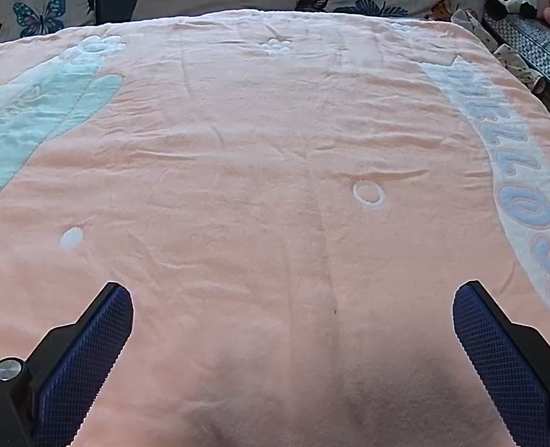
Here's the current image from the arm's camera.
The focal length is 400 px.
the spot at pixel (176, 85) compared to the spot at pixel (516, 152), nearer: spot at pixel (516, 152)
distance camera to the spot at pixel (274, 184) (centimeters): 30.3
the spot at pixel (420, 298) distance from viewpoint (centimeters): 23.8
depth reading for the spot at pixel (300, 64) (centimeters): 43.7
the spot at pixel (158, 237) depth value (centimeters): 26.8
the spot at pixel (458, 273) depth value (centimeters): 24.9
